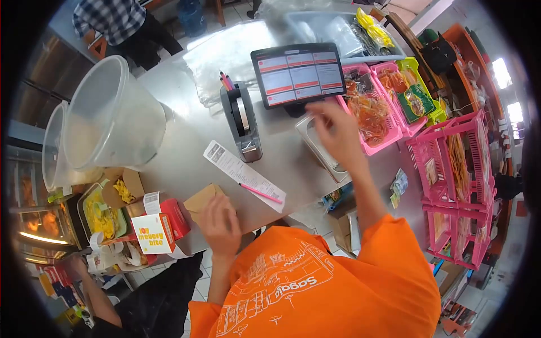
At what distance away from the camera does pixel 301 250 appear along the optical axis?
322mm

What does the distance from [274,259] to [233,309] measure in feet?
0.457

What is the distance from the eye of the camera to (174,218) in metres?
0.398

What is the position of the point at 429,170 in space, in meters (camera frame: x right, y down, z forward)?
(0.681, 0.005, 0.514)

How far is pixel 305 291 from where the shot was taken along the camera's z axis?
20.1 cm

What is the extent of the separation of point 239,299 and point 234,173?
324 mm

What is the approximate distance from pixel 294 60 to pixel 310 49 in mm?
60

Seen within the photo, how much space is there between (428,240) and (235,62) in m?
1.100

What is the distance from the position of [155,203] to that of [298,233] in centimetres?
40.1

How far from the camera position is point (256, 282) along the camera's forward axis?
0.297 meters

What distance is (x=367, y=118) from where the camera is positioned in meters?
0.475

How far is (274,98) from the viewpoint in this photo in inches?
16.36

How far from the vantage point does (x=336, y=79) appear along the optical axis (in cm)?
42.3

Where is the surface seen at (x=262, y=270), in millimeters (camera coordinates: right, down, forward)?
(-21, 215, 323)

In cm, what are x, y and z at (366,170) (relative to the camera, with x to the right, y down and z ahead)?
(16.9, 0.2, 27.9)

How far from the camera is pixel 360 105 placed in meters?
0.480

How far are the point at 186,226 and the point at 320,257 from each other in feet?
1.206

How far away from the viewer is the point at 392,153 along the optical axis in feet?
1.738
